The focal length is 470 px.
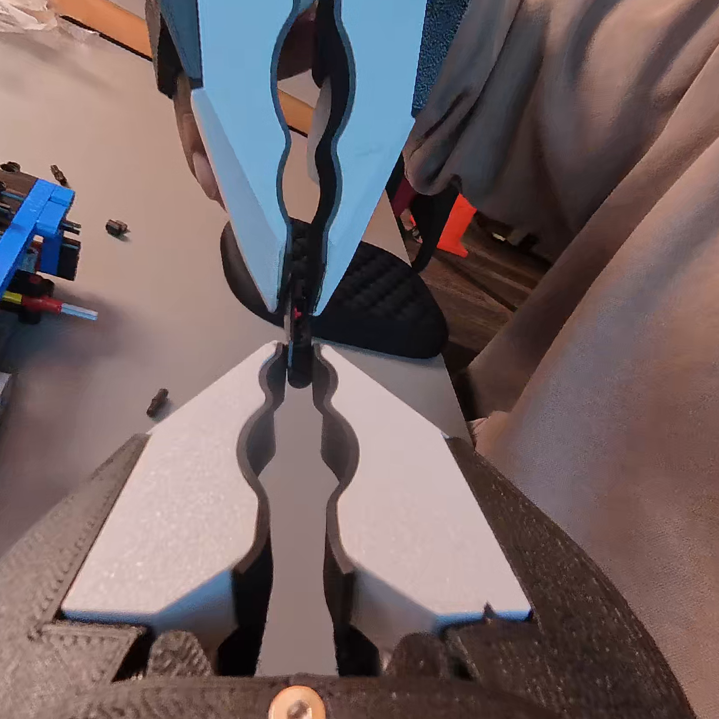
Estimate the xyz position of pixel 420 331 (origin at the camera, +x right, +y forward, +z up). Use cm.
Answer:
(4.3, 36.4, 1.8)

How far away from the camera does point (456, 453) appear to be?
0.308 ft

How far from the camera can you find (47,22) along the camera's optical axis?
1.408 feet

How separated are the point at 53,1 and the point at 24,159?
31.9 cm

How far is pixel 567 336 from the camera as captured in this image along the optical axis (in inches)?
10.56

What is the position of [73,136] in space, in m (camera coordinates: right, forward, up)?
(-0.218, 0.347, 0.166)

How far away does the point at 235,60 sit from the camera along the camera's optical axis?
0.406 ft

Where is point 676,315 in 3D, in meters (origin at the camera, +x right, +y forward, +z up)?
(0.139, 0.234, 0.018)

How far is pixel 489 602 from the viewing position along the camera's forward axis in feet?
0.217

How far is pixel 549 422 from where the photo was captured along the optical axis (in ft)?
0.826

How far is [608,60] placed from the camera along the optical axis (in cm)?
31.6

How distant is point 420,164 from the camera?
0.370 m

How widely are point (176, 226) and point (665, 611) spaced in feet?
1.119

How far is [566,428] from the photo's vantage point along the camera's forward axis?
0.805 feet
